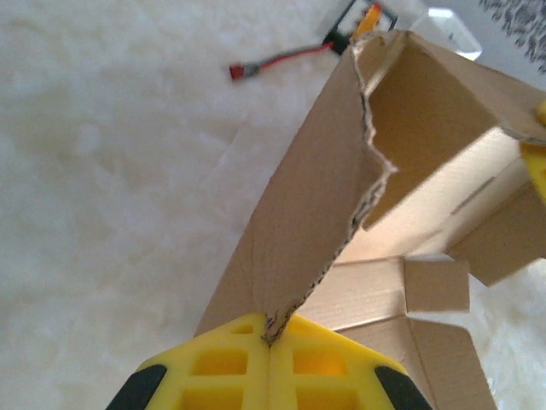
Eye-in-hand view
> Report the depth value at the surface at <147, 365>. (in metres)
0.06 m
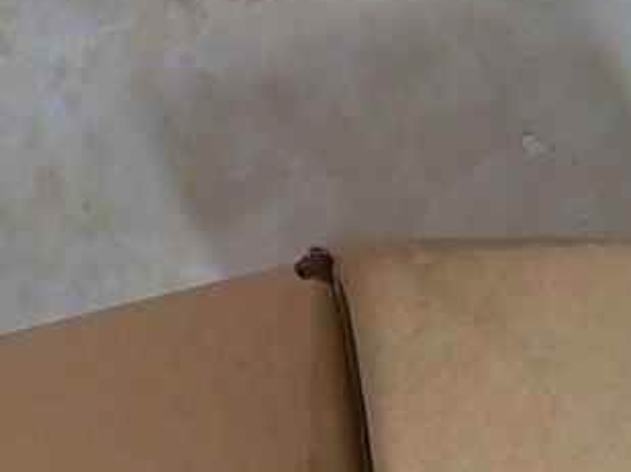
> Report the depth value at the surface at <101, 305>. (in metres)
0.38 m
